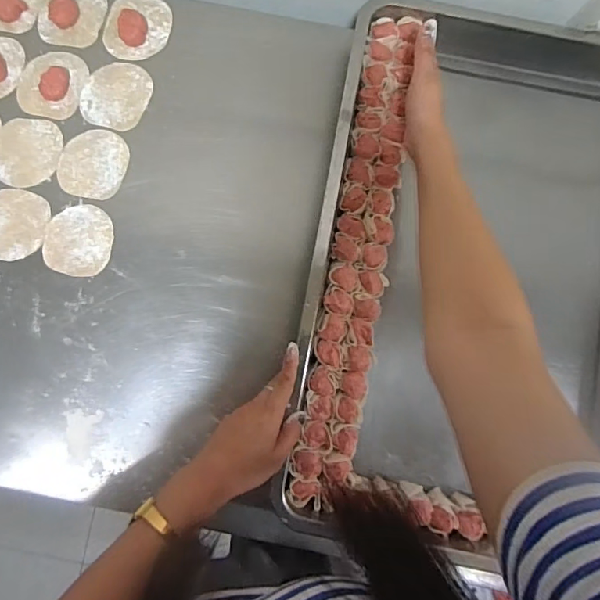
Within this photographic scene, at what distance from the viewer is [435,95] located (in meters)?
0.488

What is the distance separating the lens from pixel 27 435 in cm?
50.7

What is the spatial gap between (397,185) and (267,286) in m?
0.188

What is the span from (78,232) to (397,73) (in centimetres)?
41.2

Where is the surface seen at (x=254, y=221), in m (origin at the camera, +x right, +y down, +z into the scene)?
(-0.057, -0.094, 0.559)

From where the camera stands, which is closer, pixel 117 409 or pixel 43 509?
pixel 117 409

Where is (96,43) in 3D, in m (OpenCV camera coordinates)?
(-0.253, -0.318, 0.544)

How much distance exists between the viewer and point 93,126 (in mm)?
537

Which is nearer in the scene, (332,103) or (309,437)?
(309,437)

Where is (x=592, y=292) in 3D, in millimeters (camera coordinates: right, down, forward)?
(334, -12, 605)

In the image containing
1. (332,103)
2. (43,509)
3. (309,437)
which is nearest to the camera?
(309,437)

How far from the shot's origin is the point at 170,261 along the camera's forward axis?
53.8 cm

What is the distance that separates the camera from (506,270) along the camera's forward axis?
0.400 meters

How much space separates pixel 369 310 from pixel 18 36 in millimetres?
538

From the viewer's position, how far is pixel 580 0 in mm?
570

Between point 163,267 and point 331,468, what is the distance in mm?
284

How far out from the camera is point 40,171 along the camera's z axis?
20.57 inches

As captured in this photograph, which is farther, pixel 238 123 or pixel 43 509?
pixel 43 509

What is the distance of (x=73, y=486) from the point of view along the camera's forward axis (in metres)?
0.504

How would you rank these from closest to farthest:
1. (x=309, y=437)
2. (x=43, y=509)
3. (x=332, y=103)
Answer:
(x=309, y=437) → (x=332, y=103) → (x=43, y=509)

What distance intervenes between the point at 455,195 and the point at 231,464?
31.5 cm

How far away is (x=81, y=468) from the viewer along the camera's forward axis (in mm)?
510

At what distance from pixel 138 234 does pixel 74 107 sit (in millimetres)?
177
